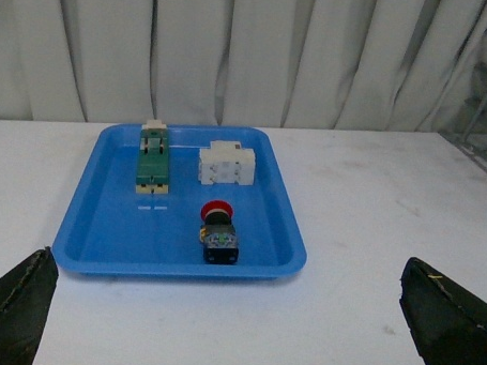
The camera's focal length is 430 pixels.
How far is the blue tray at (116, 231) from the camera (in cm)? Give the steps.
Actual size ≈ 26.0 cm
Opposite edges: (72, 199), (289, 203)
Apparent size = √((289 − 72)² + (203 − 199)²) = 217 px
Distance from the camera = focal length × actual size / apparent size = 430 × 26.0 / 217 = 51.5 cm
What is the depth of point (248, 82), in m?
0.705
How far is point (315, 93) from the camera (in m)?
0.713
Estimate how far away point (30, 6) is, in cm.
64.2
